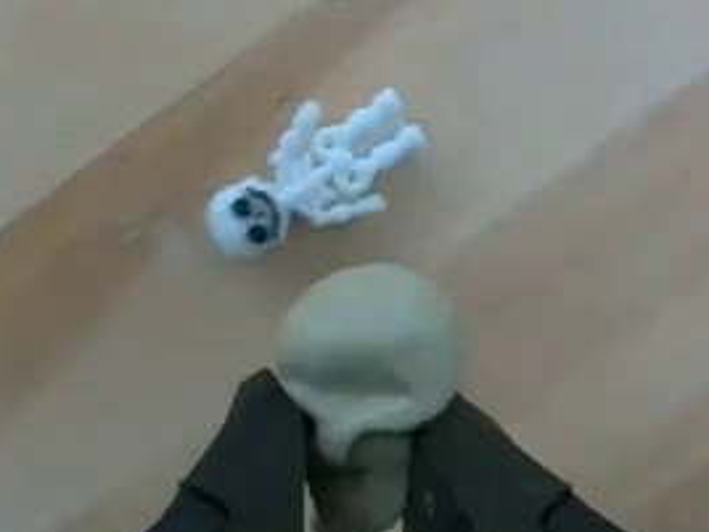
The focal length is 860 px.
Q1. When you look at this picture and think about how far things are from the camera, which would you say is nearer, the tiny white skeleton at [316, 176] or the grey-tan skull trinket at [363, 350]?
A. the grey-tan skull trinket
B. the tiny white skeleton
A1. A. the grey-tan skull trinket

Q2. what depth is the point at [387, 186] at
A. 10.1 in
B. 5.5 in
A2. B. 5.5 in

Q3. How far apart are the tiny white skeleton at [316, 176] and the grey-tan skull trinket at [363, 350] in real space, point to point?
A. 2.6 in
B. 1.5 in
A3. B. 1.5 in

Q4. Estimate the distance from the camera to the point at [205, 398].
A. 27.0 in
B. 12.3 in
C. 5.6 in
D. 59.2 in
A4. C. 5.6 in

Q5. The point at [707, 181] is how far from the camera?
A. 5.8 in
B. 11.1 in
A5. A. 5.8 in

